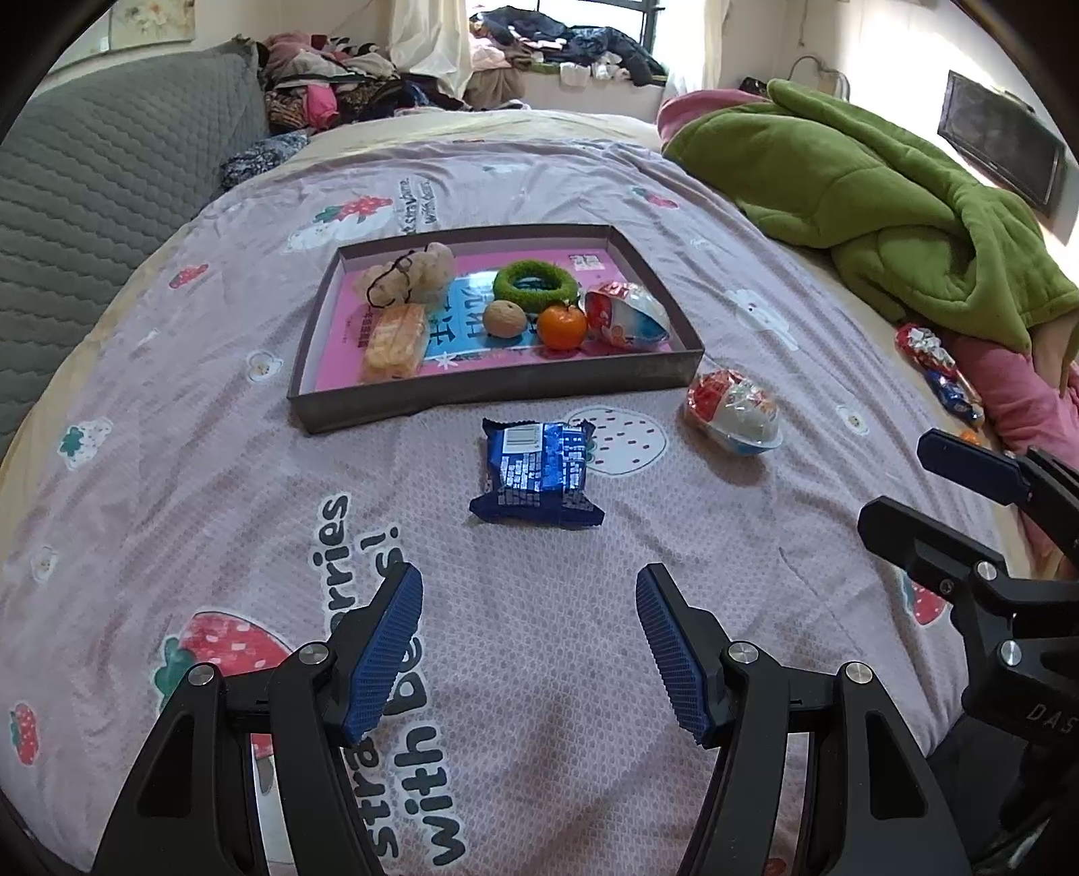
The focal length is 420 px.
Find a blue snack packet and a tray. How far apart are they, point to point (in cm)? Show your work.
Blue snack packet: pixel (537, 463), depth ≈ 22.0 cm
Tray: pixel (455, 357), depth ≈ 30.8 cm
Difference in the image plane ≈ 10.2 cm
Depth difference = 30.8 - 22.0 = 8.8 cm
Distance = √(difference in the image plane² + depth difference²) = √(10.2² + 8.8²) = 13.5 cm
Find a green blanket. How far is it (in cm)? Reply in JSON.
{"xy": [818, 172], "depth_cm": 41.9}
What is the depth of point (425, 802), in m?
0.135
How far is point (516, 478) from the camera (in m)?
0.213
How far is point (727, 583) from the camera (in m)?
0.203
